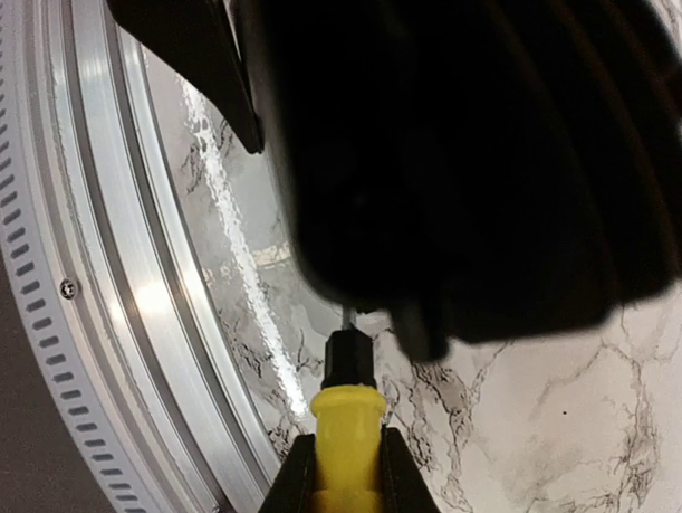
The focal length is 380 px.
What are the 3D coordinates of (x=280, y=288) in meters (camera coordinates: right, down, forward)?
(-0.026, 0.014, 0.166)

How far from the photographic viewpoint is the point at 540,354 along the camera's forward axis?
0.553 feet

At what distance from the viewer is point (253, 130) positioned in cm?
11.6

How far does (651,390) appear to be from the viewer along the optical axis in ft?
0.560

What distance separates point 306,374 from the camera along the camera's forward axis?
0.559ft

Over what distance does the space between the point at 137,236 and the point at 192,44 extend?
117mm

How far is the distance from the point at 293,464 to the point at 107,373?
0.486ft

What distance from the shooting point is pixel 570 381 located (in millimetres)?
170

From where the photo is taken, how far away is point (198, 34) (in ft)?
0.234

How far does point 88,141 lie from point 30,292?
0.300ft

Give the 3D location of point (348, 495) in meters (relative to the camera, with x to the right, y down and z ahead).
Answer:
(0.002, 0.049, 0.068)

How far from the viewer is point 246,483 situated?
17.8cm

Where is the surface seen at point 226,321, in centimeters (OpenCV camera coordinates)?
(-5.2, 3.0, 16.9)

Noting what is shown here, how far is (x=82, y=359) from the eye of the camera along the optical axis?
0.170 m

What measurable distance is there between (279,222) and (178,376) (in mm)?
91

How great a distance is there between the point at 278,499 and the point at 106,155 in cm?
17.2

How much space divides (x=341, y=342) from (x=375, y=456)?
0.096 ft

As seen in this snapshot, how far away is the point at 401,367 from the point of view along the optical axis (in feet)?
0.556
